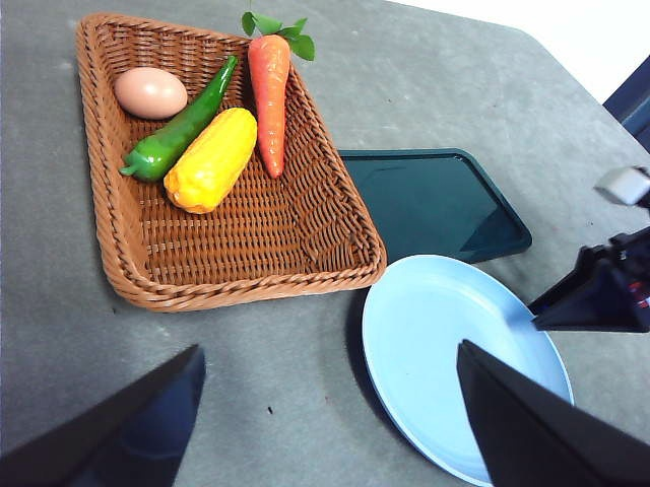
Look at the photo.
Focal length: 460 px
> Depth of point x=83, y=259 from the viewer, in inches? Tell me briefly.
Point x=83, y=259 sits 12.9 inches from the camera.
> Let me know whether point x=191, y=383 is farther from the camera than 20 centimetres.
Nope
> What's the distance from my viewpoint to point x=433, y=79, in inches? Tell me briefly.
Point x=433, y=79 appears at a camera distance of 28.6 inches.
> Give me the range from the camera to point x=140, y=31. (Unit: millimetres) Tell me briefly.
From the lens, point x=140, y=31 is about 415 millimetres away.
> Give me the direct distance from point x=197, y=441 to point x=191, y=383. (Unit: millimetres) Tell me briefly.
Point x=197, y=441 and point x=191, y=383 are 201 millimetres apart.
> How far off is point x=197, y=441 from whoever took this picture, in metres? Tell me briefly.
The camera is separated from point x=197, y=441 by 0.285 metres.
